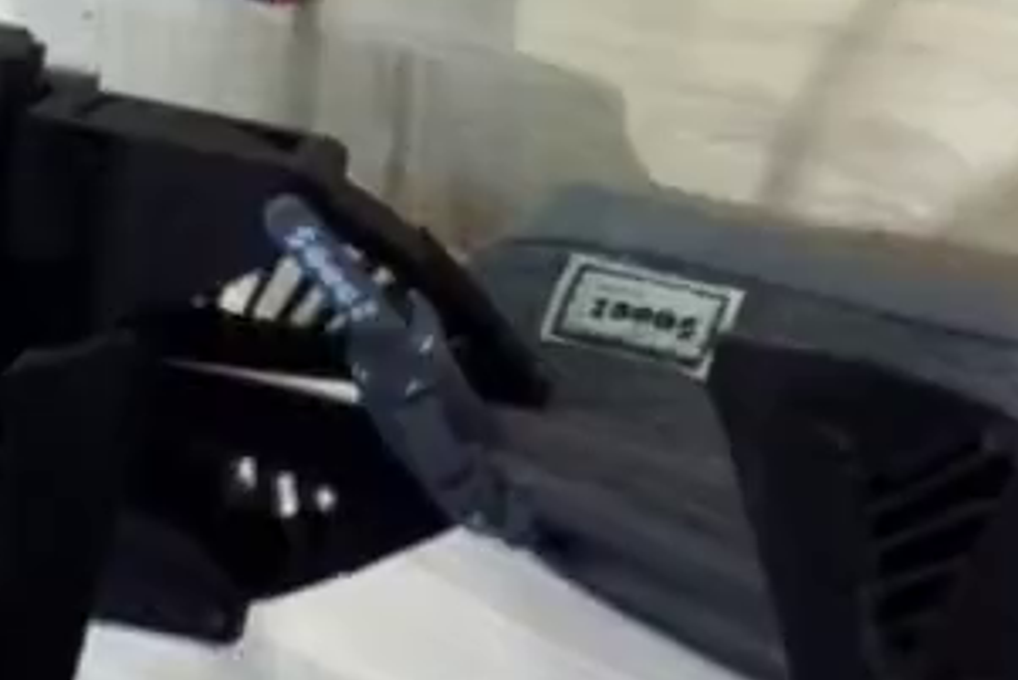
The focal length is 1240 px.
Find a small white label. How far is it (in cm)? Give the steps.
Position in the image: (627, 309)
Edges: (557, 293), (718, 332)
Apparent size = sqrt((718 - 557)^2 + (332 - 293)^2) = 166 px
Real size: about 3.3 cm
Distance = focal length * real size / apparent size = 1240 * 3.3 / 166 = 24.7 cm
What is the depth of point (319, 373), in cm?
22.7
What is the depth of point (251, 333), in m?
0.221
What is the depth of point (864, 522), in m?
0.137
